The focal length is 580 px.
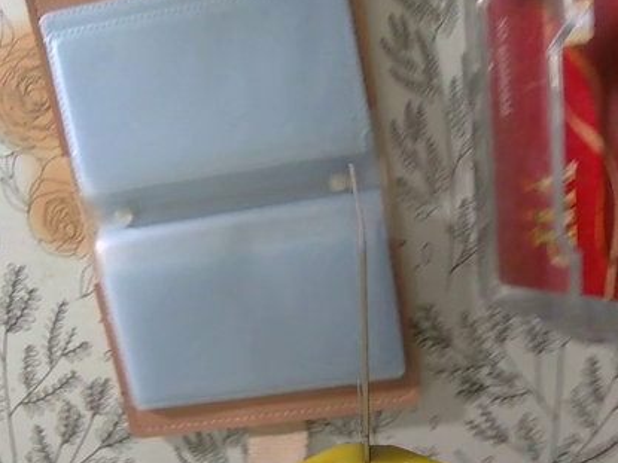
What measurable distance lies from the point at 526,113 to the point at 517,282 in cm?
5.1

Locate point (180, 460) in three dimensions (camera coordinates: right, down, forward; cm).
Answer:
(-4.7, 8.5, 21.7)

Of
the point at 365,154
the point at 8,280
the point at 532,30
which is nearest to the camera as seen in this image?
the point at 532,30

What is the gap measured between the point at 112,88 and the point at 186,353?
3.47 inches

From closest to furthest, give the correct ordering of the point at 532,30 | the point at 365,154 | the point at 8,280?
the point at 532,30 → the point at 365,154 → the point at 8,280

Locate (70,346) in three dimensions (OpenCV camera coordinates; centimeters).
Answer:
(-8.6, 4.2, 21.6)

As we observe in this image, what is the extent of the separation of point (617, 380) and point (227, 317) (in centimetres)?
13.4

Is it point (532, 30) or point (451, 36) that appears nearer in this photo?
point (532, 30)

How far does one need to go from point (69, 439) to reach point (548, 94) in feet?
0.672

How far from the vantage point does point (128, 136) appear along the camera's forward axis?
0.189 meters

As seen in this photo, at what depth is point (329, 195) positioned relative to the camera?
0.184 metres

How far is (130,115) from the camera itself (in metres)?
0.188

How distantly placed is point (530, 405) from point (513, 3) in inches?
5.16

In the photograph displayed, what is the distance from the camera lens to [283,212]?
0.613ft

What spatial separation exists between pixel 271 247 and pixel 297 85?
0.051 metres

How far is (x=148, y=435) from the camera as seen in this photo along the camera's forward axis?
210 mm

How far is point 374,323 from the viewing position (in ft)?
0.617

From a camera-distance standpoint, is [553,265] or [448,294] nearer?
[553,265]

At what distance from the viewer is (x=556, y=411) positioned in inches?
7.62

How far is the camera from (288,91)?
0.180 meters

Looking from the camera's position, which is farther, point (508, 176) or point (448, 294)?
point (448, 294)

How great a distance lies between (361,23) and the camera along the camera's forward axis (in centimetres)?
18.4

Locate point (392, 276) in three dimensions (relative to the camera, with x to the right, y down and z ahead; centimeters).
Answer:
(2.7, 1.4, 18.6)
